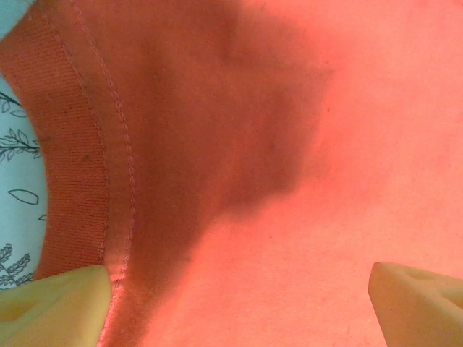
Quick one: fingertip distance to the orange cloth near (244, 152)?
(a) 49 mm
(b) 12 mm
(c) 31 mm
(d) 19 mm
(a)
